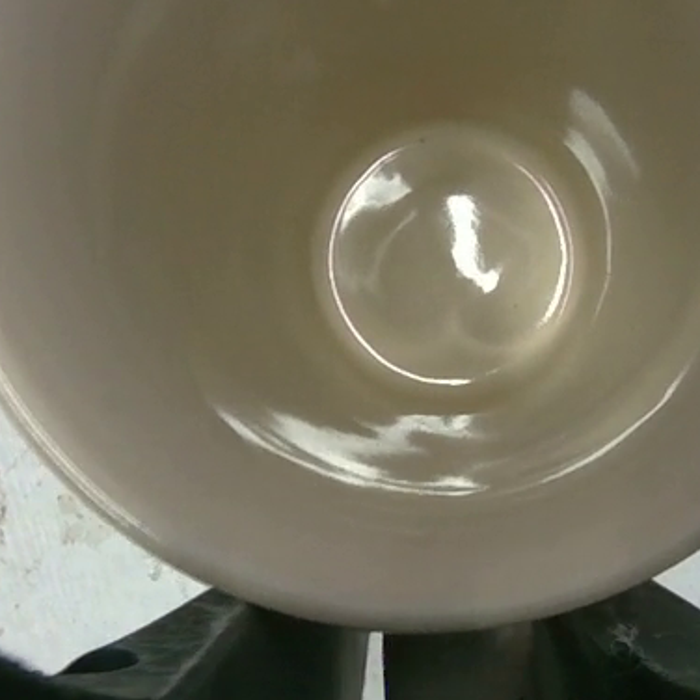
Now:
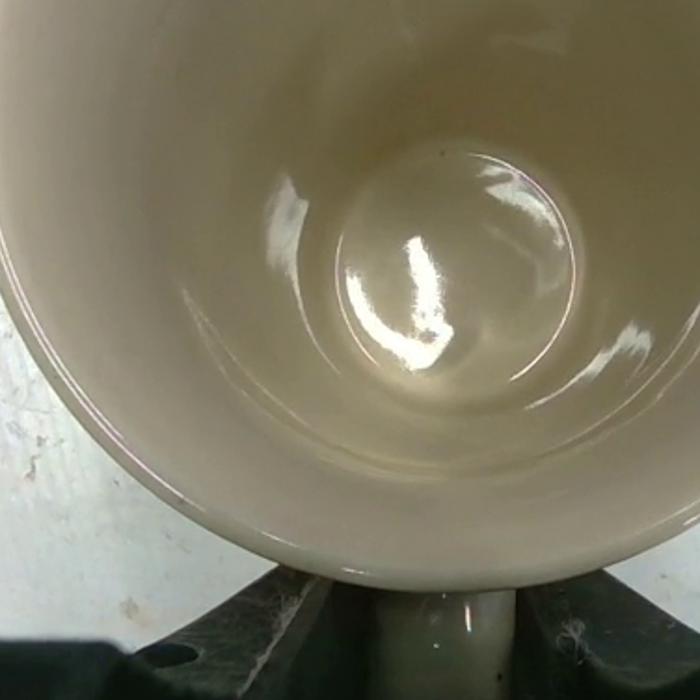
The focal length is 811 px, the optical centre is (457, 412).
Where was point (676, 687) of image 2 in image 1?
on the gripper
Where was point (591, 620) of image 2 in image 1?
on the gripper
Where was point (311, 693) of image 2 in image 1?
on the gripper
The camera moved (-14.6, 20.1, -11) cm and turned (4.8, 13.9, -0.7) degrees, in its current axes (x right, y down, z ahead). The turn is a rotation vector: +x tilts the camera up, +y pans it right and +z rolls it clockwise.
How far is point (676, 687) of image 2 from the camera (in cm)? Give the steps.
Match in image 1: it moves with the camera, so can't triangulate
Estimated depth ~ 4.2 cm
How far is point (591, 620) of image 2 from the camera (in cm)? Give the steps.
Match in image 1: it moves with the camera, so can't triangulate
Estimated depth ~ 8.5 cm
